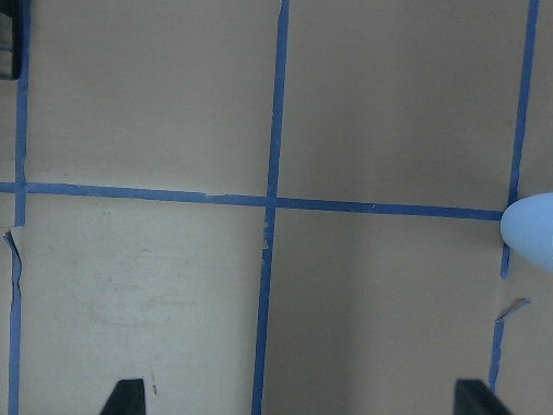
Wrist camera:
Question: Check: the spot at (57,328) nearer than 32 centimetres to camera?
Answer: Nope

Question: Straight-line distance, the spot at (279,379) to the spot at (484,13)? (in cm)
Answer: 41.0 centimetres

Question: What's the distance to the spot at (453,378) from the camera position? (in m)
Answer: 0.522 metres

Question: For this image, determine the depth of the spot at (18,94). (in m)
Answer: 0.467 metres

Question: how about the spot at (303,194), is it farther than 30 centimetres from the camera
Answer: Yep

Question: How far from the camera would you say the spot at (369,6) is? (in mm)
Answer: 487 millimetres

